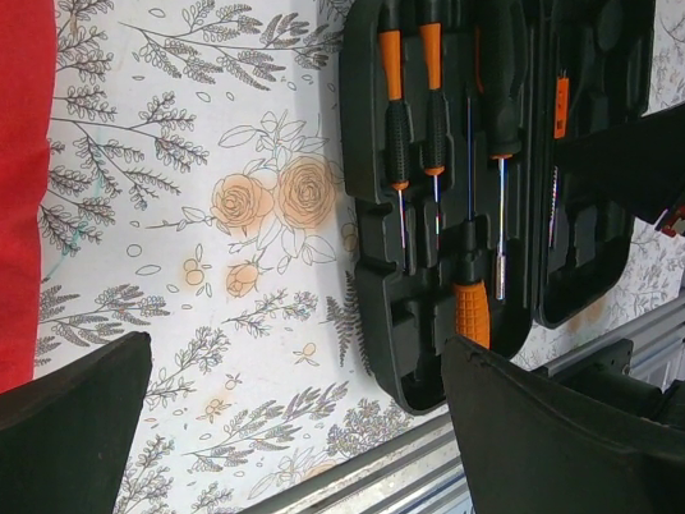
Which is closest to the gripper fingers — the screwdriver located at (398, 128) or the case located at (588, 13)?

The screwdriver

